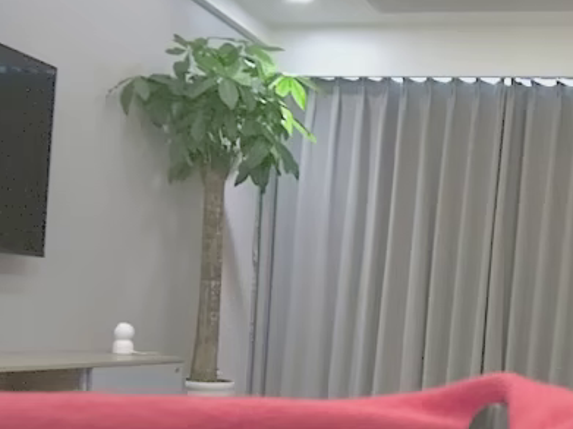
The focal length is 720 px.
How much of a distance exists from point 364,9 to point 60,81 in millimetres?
1594

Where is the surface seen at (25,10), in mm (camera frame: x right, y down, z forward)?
(-899, -711, 3223)

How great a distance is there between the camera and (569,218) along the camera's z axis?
3.570m

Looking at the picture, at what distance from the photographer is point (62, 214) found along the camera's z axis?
329.7cm

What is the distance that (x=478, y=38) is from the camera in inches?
155.37

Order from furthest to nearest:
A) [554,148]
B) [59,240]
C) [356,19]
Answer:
1. [356,19]
2. [554,148]
3. [59,240]

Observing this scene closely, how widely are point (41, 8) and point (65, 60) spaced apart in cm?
19.4

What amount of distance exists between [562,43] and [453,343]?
1.649m

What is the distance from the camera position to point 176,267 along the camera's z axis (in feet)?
12.658

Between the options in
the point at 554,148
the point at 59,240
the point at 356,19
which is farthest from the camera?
the point at 356,19

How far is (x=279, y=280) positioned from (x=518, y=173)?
1.478 metres

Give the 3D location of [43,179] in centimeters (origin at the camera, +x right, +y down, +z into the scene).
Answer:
(-85.3, -10.2, 311.7)

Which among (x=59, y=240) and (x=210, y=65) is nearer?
(x=59, y=240)

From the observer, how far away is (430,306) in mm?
3861

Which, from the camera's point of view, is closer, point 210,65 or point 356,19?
point 210,65

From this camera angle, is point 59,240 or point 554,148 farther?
point 554,148

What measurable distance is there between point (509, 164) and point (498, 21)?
73.6 cm

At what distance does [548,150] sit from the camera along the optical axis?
3.684 m

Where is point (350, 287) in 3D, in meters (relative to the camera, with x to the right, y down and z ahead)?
(0.337, 0.392, 4.098)

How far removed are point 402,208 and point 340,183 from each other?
39.2 cm

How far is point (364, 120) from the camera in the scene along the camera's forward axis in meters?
4.230

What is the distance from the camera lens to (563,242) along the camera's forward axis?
11.696 ft

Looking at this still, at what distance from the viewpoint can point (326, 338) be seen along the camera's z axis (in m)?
4.120
